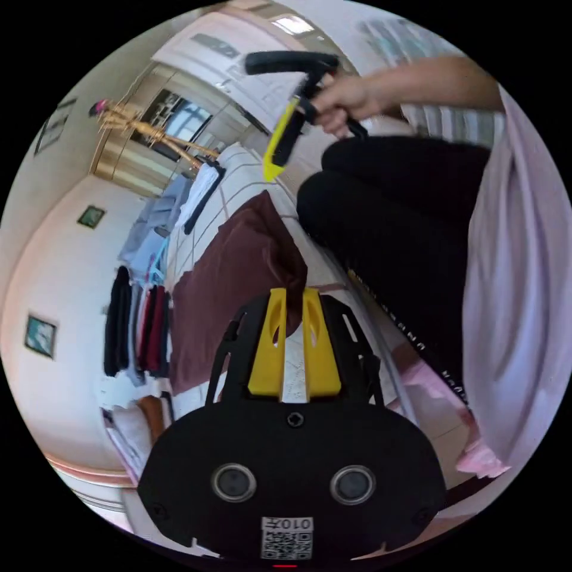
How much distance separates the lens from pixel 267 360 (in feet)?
0.241

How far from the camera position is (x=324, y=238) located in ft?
0.913

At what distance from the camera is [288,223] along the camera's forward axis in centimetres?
31.4

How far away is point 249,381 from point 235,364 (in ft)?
0.036

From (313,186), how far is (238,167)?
393 mm

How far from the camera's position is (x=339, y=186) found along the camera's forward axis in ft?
0.765

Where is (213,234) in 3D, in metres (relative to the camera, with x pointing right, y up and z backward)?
(-0.207, 0.160, -0.420)

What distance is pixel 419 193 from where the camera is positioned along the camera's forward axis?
0.159 m

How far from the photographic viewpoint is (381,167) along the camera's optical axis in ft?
0.622

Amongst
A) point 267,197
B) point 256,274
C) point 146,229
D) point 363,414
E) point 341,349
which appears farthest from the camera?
point 146,229

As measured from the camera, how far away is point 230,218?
358 millimetres

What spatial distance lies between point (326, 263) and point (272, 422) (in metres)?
0.260

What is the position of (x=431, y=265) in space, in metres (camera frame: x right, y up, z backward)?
(0.166, 0.031, -0.149)

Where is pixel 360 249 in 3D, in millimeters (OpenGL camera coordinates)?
(103, 61, -222)

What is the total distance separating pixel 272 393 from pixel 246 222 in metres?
0.310

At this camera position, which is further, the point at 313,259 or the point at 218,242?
the point at 218,242

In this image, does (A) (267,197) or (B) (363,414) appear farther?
(A) (267,197)

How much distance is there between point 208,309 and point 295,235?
22.3 cm

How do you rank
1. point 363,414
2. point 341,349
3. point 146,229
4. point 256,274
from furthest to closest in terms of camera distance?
point 146,229 > point 256,274 > point 341,349 > point 363,414

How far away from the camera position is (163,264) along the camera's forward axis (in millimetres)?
836

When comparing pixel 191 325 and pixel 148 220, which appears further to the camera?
pixel 148 220

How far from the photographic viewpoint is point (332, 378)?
65 mm

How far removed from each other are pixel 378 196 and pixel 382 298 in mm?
150
